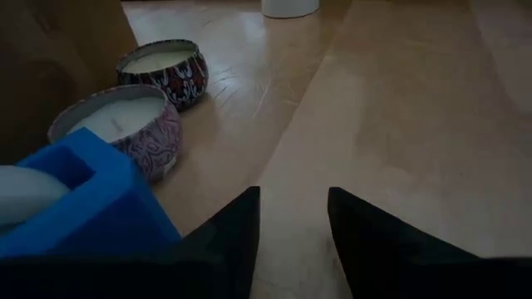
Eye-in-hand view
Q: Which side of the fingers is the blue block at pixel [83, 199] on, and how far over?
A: 0.063 m to the left, roughly.
